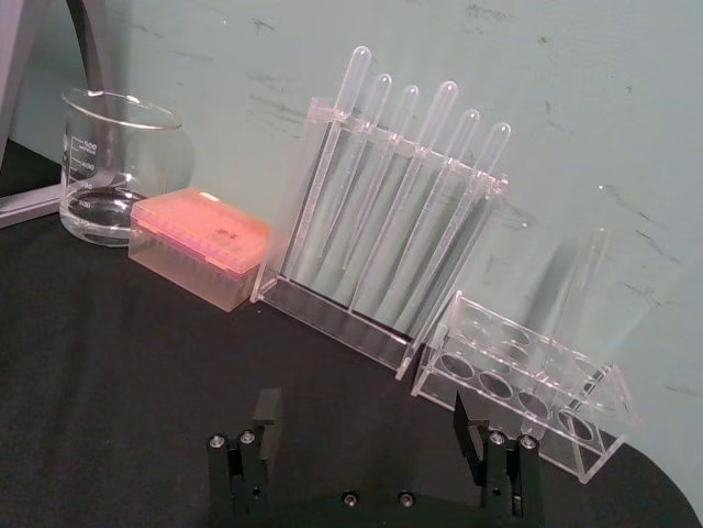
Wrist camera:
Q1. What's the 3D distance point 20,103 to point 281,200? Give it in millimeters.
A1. ~341 millimeters

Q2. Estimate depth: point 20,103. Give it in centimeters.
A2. 48.3 centimeters.

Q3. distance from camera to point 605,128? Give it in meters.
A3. Point 605,128 sits about 0.326 meters away.

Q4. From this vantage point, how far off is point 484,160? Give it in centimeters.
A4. That's 35.7 centimeters.

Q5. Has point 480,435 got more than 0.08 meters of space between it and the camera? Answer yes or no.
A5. Yes.

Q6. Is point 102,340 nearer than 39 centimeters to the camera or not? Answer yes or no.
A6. Yes.

